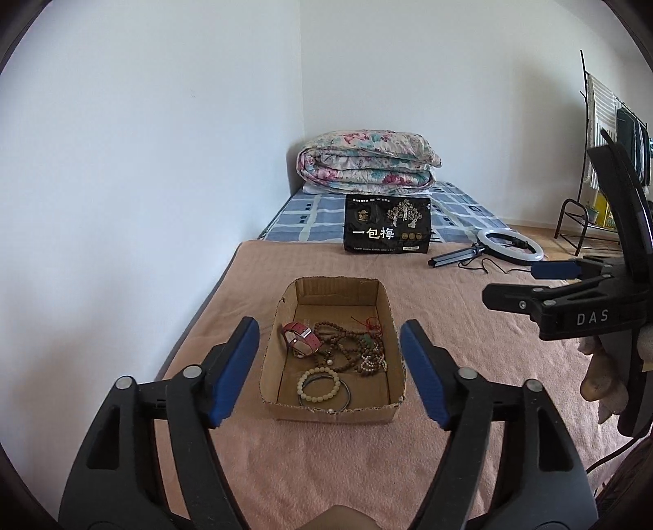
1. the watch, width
Approx. 6.0 centimeters
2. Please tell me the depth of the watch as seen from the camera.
Approx. 36.0 centimeters
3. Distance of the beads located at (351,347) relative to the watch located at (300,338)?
Approx. 8.6 centimeters
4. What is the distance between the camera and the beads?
Approx. 38.7 centimeters
